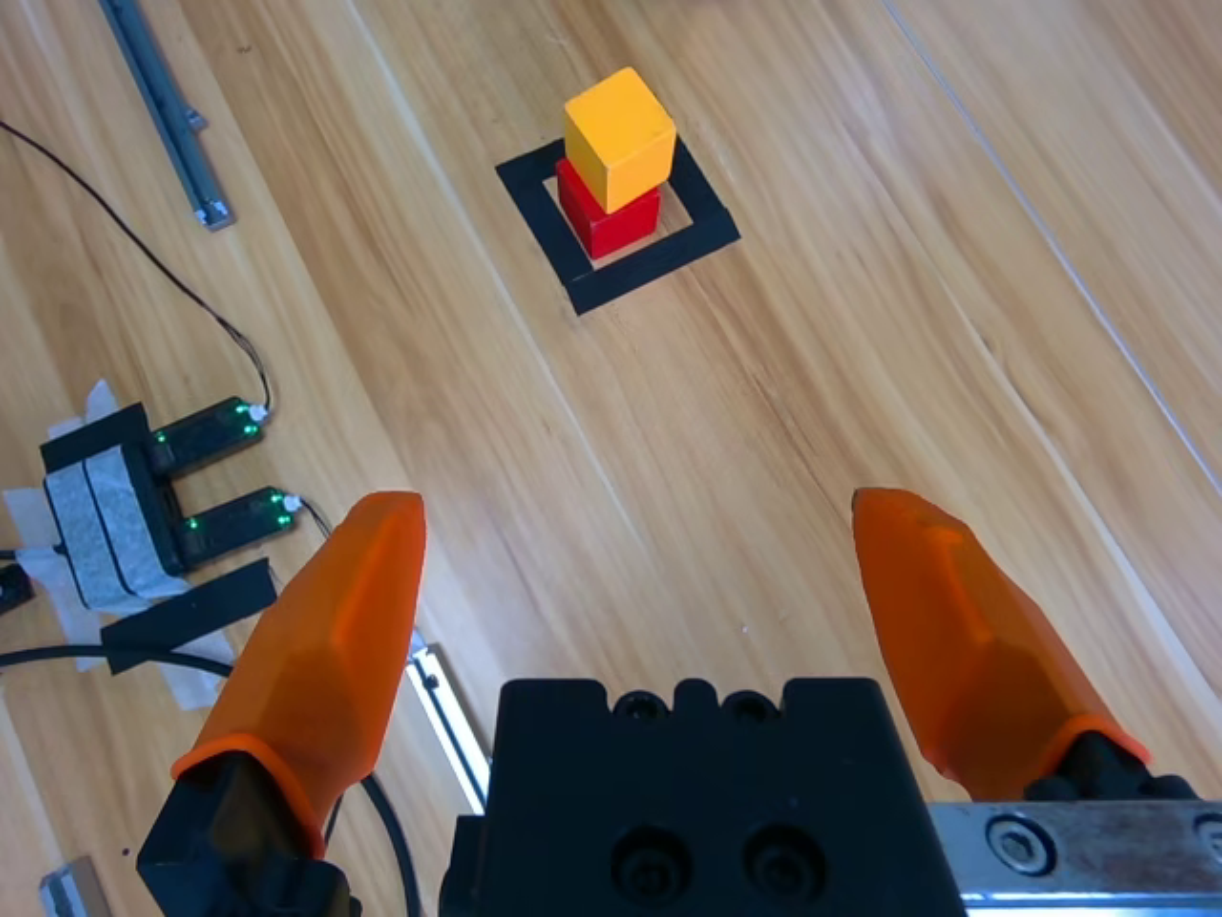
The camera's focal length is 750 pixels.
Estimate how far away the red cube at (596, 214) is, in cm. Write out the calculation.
Actual span ~ 5.2 cm
Opposite edges: (560, 203), (651, 231)
Span in pixels = sqrt((651 - 560)**2 + (231 - 203)**2) = 95 px
Distance from the camera = focal length * actual span / span in pixels = 750 * 5.2 / 95 = 41.1 cm
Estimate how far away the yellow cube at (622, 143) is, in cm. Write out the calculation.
Actual span ~ 5.4 cm
Opposite edges: (587, 90), (652, 188)
Span in pixels = sqrt((652 - 587)**2 + (188 - 90)**2) = 118 px
Distance from the camera = focal length * actual span / span in pixels = 750 * 5.4 / 118 = 34.3 cm
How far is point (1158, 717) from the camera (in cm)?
37.2
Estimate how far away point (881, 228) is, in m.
0.418
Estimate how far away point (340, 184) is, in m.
0.418
